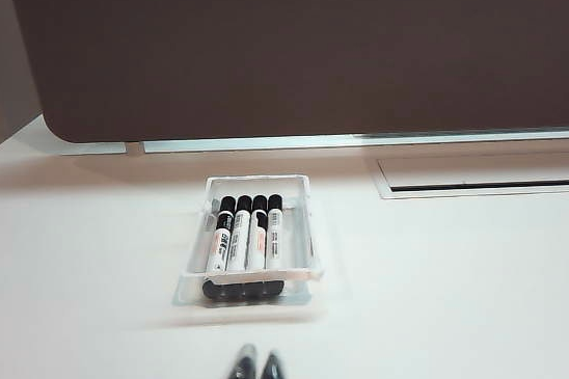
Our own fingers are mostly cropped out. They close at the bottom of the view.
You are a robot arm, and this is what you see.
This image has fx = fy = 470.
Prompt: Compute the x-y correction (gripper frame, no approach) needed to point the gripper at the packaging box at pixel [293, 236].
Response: left by 0.3 centimetres, down by 16.9 centimetres

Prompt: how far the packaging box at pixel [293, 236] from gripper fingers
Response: 33.3 centimetres

